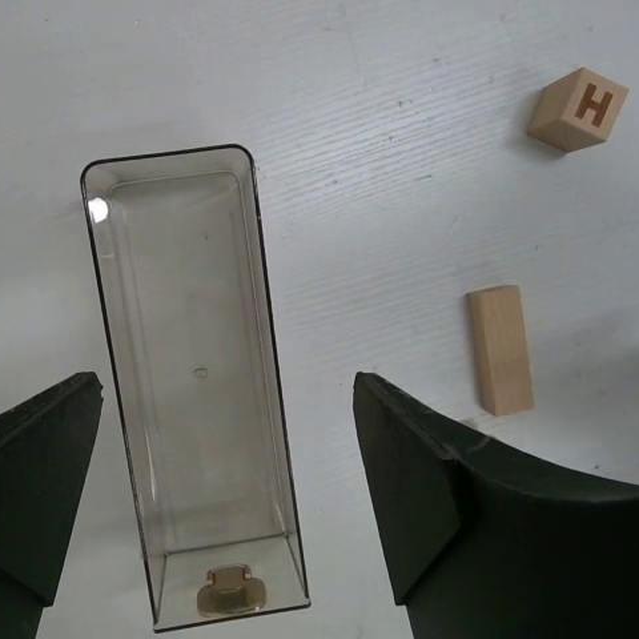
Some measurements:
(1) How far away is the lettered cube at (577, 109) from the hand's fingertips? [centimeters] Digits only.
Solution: 25.8
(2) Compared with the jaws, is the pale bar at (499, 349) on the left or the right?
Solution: right
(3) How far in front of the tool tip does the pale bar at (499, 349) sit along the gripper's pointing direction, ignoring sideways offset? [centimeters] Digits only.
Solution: 9.9
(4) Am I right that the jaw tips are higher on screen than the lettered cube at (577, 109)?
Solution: no
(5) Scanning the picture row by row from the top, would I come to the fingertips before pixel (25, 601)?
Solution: yes
